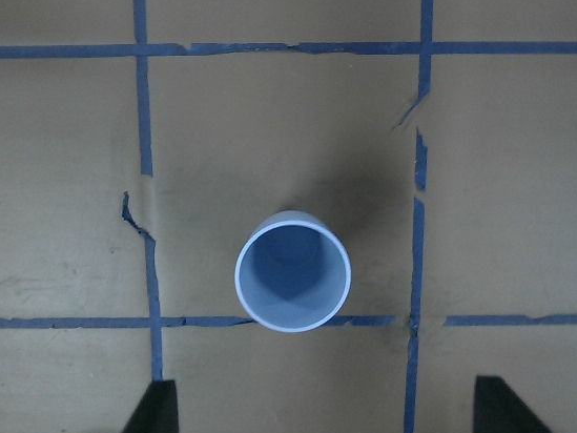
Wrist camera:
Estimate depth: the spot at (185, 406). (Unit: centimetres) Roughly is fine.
Its depth is about 46 centimetres.
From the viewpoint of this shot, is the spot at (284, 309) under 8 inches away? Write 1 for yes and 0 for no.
0
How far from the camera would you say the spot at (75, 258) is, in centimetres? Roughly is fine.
The camera is 43 centimetres from the spot at (75, 258).
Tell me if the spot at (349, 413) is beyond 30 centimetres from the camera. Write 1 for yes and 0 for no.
1
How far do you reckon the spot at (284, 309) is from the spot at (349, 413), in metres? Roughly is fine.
About 0.16 metres apart.
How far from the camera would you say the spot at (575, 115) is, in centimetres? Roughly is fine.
The camera is 41 centimetres from the spot at (575, 115).
